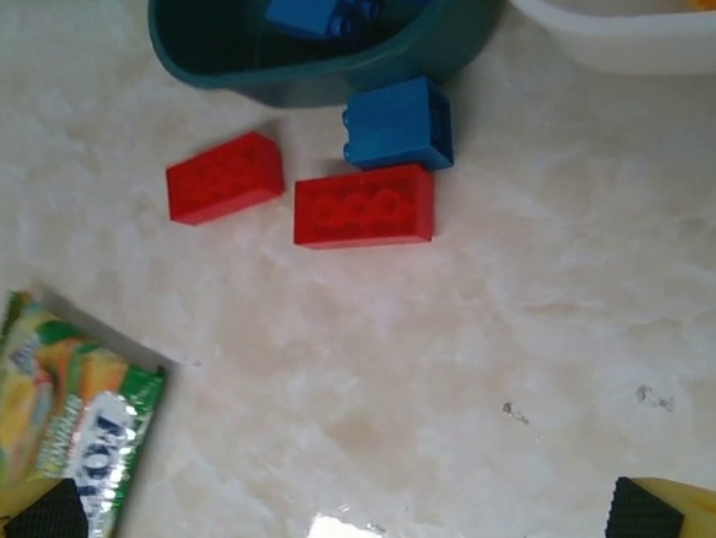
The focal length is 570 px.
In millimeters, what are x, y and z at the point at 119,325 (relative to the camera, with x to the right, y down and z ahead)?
(-152, 36, 357)

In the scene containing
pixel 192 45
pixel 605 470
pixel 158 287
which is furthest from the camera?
pixel 158 287

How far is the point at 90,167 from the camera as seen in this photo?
387 millimetres

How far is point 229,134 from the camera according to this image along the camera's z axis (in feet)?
1.091

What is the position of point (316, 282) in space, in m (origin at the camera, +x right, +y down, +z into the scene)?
(-0.021, 0.007, 0.294)

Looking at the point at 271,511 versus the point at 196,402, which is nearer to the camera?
the point at 271,511

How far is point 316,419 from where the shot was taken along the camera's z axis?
28.5cm

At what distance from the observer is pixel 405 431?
0.263 metres

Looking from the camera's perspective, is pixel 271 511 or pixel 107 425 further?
pixel 107 425

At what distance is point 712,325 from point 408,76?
156 mm

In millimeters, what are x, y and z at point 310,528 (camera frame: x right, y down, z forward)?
(-24, 130, 279)

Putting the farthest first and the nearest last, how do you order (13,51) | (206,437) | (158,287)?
(13,51) > (158,287) > (206,437)

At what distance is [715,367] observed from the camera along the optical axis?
21.1 centimetres

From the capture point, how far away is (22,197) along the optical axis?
0.420 meters

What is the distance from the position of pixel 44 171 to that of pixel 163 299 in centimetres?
15.9

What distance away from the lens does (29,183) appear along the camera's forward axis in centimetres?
41.7

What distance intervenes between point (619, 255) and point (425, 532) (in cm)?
14.7

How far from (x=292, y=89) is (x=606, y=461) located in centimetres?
20.9

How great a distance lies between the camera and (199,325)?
32.7 cm

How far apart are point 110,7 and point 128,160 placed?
11.5 cm

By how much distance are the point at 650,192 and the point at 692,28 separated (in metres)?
0.073

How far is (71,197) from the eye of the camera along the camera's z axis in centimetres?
39.3

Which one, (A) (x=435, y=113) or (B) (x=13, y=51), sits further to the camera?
(B) (x=13, y=51)
